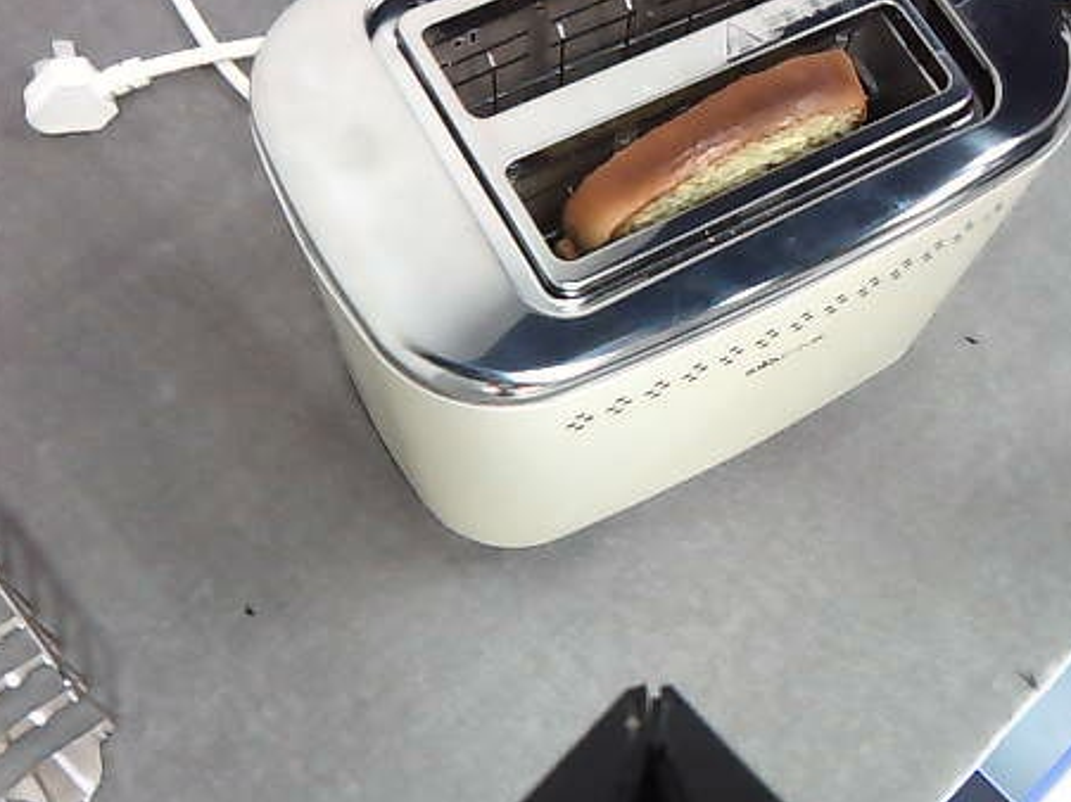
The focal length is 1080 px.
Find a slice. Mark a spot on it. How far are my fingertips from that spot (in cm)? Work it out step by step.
Where the fingertips would meet: pixel (649, 722), depth ≈ 13.3 cm
Slice: pixel (787, 110), depth ≈ 31.5 cm
Ahead = object depth − fingertip depth = 31.5 − 13.3 = 18.2 cm
Right of the fingertips ≈ 4.0 cm
Down from the fingertips ≈ -14.2 cm
Total distance = √(ahead² + right² + down²) = √(18.2² + 4.0² + (-14.2)²) = 23.4 cm
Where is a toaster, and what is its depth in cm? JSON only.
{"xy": [445, 88], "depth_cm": 31.6}
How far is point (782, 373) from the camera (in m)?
0.395
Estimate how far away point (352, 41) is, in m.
0.317
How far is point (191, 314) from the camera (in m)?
0.486
